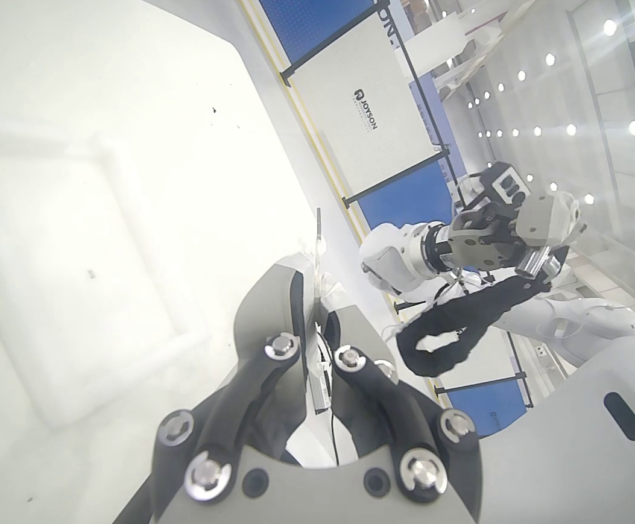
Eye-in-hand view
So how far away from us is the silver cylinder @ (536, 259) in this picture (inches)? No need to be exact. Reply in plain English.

The distance between the lens and the silver cylinder @ (536, 259) is 10 in.

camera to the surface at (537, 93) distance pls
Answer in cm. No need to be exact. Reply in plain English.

The surface at (537, 93) is at a depth of 497 cm.

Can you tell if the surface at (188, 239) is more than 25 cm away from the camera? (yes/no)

yes

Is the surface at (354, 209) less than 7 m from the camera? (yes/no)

yes

